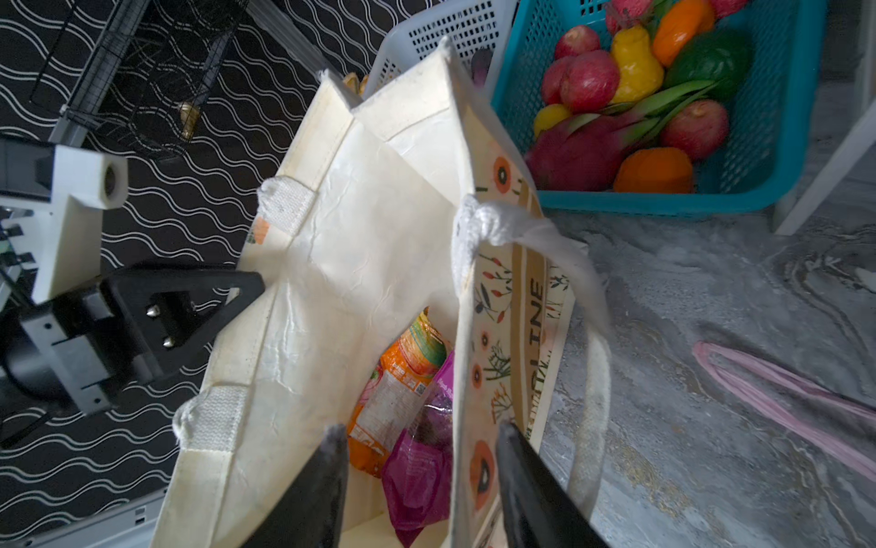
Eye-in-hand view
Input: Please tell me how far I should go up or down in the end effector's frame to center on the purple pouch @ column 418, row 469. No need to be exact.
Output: down 17 centimeters
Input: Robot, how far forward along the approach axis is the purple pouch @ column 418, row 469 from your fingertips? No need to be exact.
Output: 10 centimeters
